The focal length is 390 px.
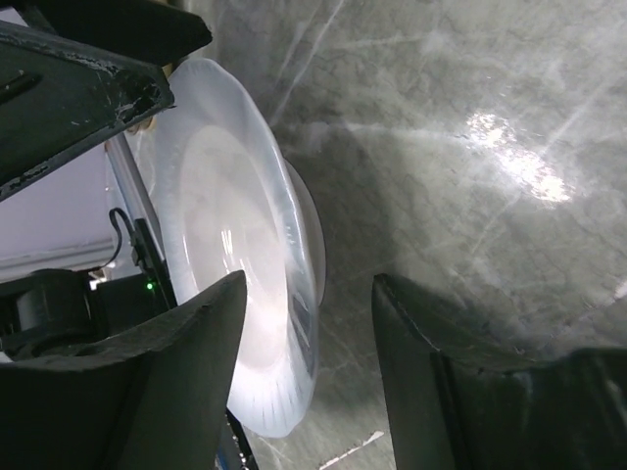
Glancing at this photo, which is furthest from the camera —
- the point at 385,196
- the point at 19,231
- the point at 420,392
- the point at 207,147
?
the point at 19,231

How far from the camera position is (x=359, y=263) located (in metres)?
0.160

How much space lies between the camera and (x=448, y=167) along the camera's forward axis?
0.385 ft

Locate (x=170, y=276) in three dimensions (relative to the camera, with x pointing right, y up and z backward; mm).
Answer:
(-105, -31, -268)

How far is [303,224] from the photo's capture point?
123 millimetres

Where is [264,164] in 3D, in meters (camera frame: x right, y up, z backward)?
(-0.020, 0.024, -0.136)

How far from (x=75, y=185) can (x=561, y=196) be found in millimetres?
708

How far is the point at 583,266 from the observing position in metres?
0.092

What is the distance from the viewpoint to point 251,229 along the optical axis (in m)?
0.214

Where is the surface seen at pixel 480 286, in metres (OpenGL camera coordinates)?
(0.048, -0.016, -0.116)

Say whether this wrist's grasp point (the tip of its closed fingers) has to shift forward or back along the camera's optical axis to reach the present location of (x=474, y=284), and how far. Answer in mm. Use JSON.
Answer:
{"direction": "back", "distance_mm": 32}

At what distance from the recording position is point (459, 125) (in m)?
0.112

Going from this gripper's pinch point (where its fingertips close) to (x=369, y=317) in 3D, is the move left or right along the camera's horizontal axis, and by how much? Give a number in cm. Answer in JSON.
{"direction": "right", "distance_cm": 2.6}

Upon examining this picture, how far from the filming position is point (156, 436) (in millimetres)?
70

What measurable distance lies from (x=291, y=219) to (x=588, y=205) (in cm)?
8.0

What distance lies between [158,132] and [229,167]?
0.054 metres

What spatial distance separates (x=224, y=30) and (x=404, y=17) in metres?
0.136

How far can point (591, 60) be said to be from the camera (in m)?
0.083

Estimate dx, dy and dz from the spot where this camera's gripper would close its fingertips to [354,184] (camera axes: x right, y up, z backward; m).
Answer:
(0.019, 0.038, -0.005)

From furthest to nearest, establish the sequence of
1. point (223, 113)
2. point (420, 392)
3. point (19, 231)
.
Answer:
point (19, 231)
point (223, 113)
point (420, 392)

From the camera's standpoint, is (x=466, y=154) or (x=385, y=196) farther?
(x=385, y=196)

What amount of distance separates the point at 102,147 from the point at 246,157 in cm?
53.3

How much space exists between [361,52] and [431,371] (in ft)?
0.379

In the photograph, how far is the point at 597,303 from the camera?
0.091 meters

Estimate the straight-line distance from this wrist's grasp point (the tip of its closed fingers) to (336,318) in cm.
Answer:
4.0

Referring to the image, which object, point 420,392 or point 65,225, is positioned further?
point 65,225

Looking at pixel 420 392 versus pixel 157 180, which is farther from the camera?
pixel 157 180
